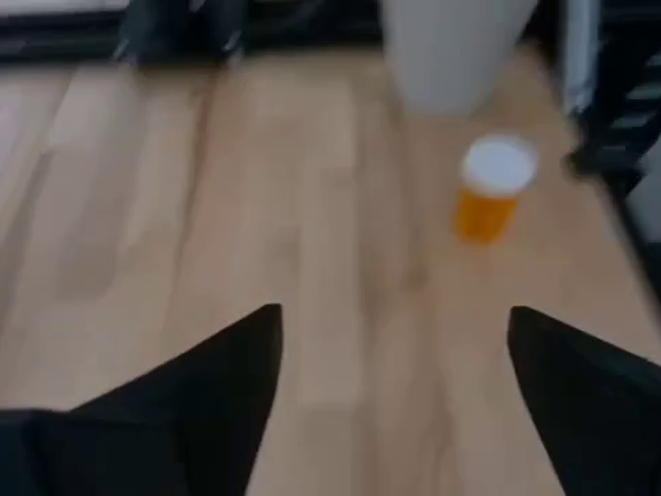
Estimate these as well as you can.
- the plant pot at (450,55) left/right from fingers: right 6 centimeters
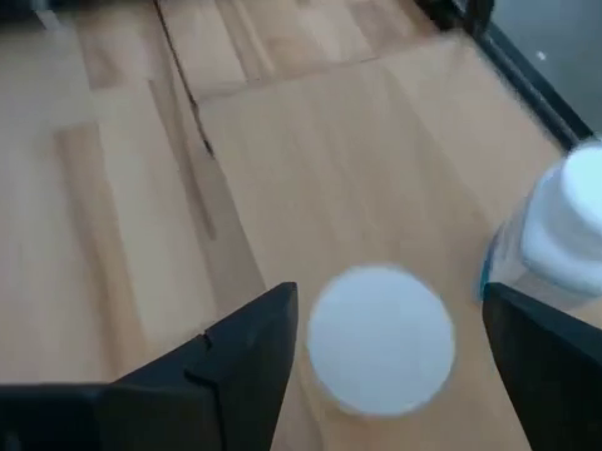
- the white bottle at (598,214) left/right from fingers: right 7 centimeters
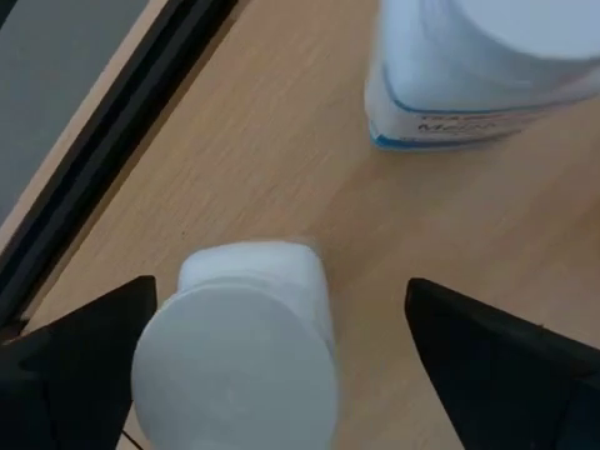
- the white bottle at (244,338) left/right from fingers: left 1 centimeter
